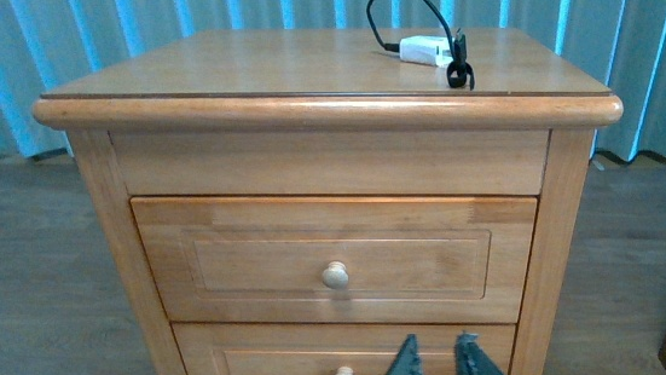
Input: Is the top drawer near (291, 162) more than 3 inches in width? (yes/no)
Output: No.
Input: How long is the top drawer near (291, 162) physically? Answer in inches. Roughly is fine. Number only.
Output: 14
Input: Estimate the camera's range to the round knob near (334, 275). Answer in inches. Roughly is fine. Number only.
Output: 18
